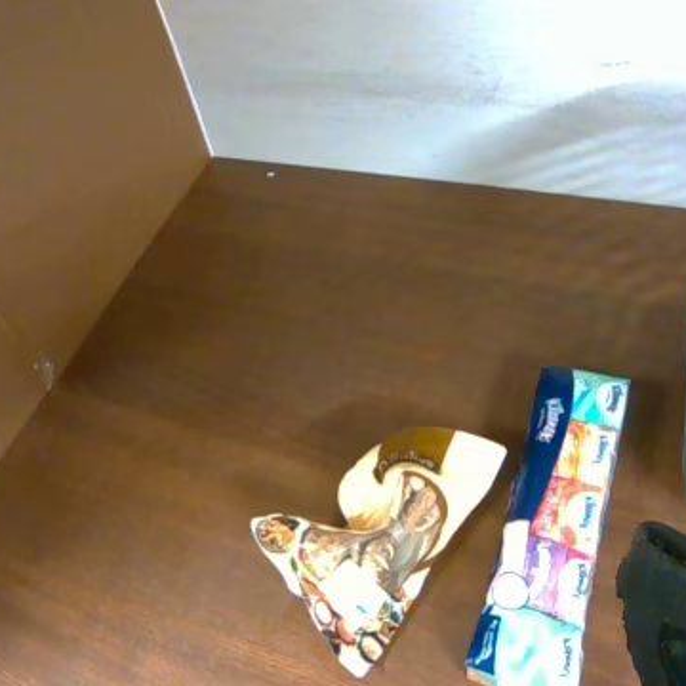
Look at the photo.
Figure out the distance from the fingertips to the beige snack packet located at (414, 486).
I'd put it at 44.0 cm.
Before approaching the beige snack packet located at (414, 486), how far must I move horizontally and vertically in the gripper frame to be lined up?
Go 8.5 cm to the right and 26.3 cm down.
